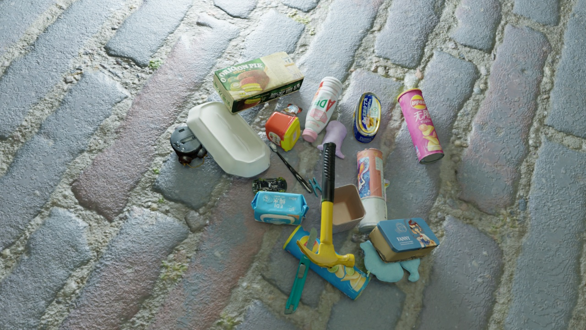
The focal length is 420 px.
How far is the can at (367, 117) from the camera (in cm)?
119.6
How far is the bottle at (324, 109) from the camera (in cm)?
118.9
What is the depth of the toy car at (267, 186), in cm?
109.6
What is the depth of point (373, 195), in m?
1.05
